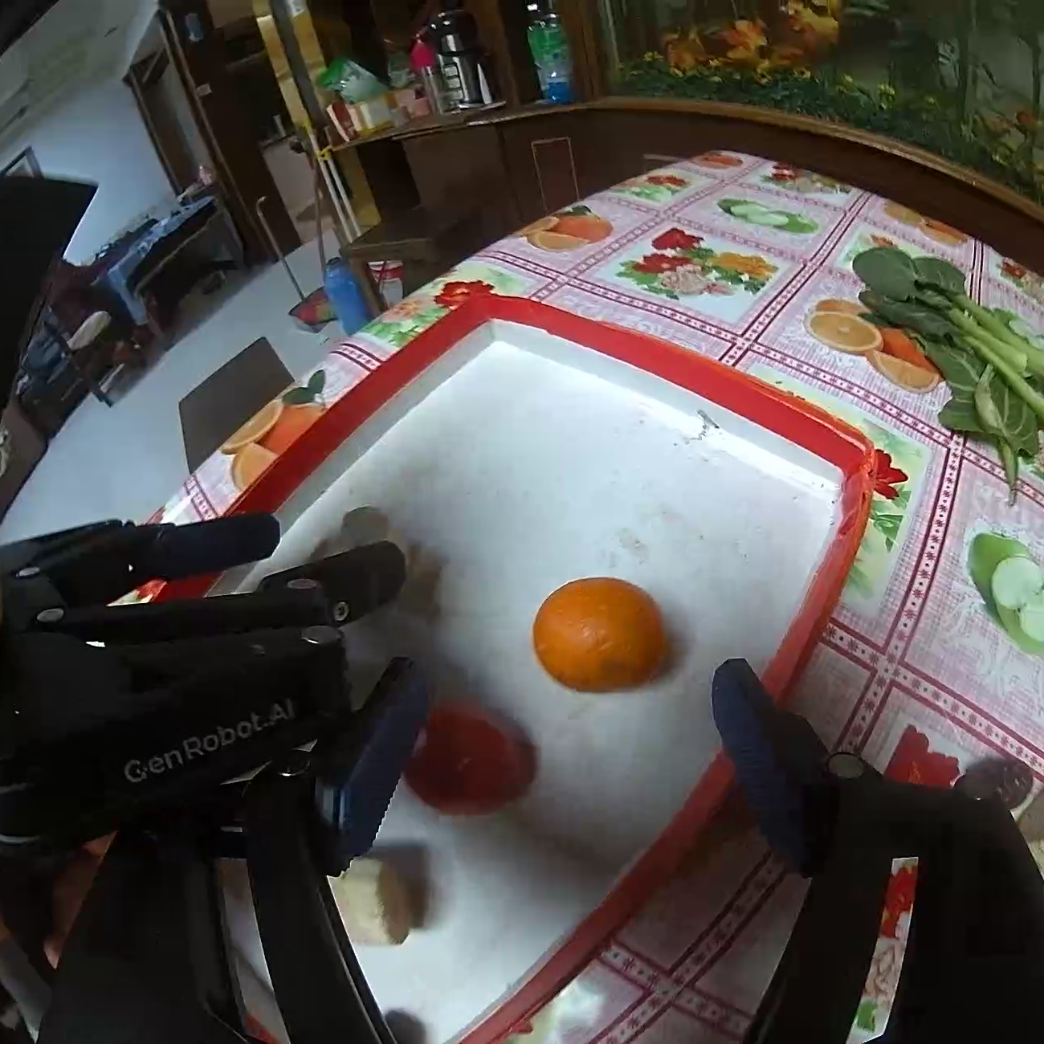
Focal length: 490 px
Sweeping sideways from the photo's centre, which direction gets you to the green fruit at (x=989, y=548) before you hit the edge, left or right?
Right.

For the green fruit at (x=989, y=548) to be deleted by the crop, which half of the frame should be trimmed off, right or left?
Right.

